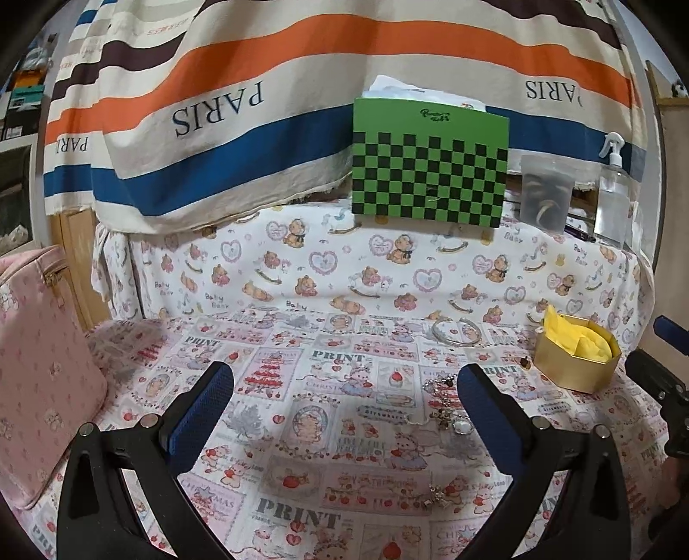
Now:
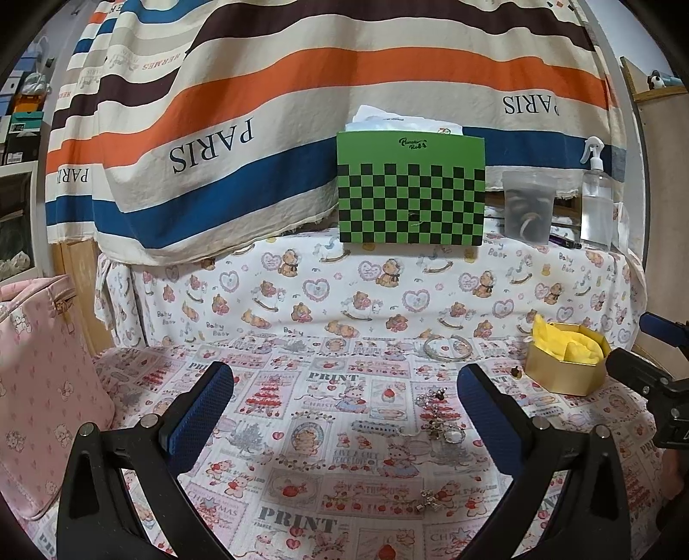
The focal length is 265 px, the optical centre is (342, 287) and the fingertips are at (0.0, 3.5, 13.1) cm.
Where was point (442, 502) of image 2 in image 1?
[449, 498]
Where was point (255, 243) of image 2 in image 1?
[260, 211]
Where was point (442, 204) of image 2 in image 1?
[462, 181]
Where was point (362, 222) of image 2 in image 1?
[376, 194]
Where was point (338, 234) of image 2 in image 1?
[349, 205]
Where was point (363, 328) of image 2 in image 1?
[369, 305]
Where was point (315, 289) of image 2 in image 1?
[322, 262]
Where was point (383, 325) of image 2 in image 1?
[391, 303]
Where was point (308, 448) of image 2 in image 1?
[311, 435]
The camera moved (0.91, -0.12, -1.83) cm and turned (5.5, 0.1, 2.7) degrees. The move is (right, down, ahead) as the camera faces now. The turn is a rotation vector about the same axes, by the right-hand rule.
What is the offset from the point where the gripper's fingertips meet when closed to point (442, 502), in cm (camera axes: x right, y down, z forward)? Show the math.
In image 1: (449, 498)
Lens distortion: large, but it mostly cancels out here
Corrected for the turn = (449, 498) rotated by (-5.5, -0.1, -2.7) degrees = (469, 537)
Disparity in y = 537 - 502 = 35 px
Pixels from centre = 537 - 287 = 250 px
Depth = (focal length × move down - pixels from centre × move ahead) / disparity = (265 × (-0.12) - 250 × (-1.83)) / 35 = (-31.8 - (-457.5)) / 35 = 425.7 / 35 = 12.2 cm
Right of the camera ≈ 6.5 cm
Down from the camera ≈ 14.2 cm
Offset = (right, down, depth) - fingertips = (6.5, 14.2, 12.2) - (0.0, 3.5, 13.1) = (6.5, 10.7, -0.9) cm
Would closing now pinch that exact spot? no
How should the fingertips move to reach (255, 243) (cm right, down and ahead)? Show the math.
In image 1: (260, 211)
Lens distortion: small
Corrected for the turn = (260, 211) rotated by (-5.5, -0.1, -2.7) degrees = (258, 242)
Disparity in x = 258 - 255 = 3 px, too small to triangulate
Depth ≈ 34.7 cm
Right of the camera ≈ -12.0 cm
Down from the camera ≈ -6.1 cm
Offset = (right, down, depth) - fingertips = (-12.0, -6.1, 34.7) - (0.0, 3.5, 13.1) = (-12.0, -9.6, 21.6) cm
Would closing now pinch that exact spot? no
